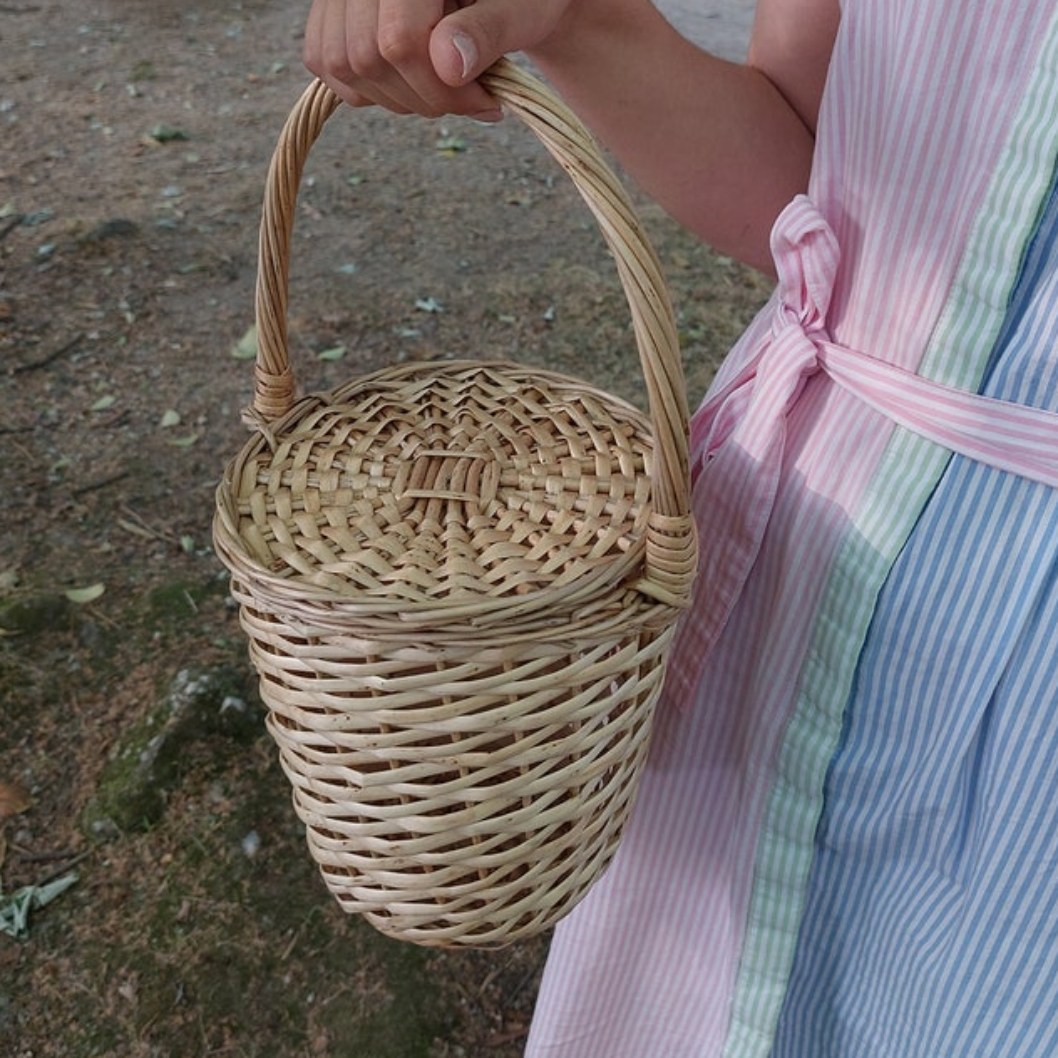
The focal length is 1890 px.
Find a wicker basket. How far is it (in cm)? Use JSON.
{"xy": [462, 591], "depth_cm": 62.3}
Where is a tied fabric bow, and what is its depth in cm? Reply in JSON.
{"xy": [755, 427], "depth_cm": 70.0}
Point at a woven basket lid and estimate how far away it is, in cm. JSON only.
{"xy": [461, 454], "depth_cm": 70.8}
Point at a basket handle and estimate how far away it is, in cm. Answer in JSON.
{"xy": [616, 240], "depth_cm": 60.7}
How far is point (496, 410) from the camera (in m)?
0.744
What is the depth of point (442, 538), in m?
0.662
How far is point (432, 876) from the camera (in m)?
0.629
